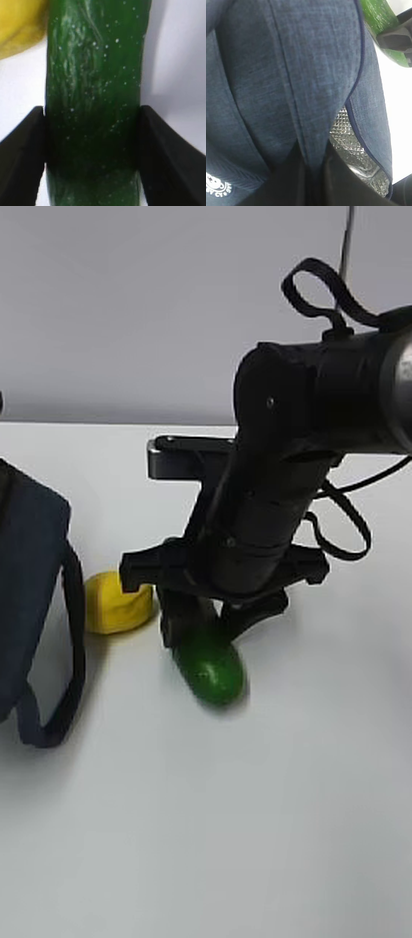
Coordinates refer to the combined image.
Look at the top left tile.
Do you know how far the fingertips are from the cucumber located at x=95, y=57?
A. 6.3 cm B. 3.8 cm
B
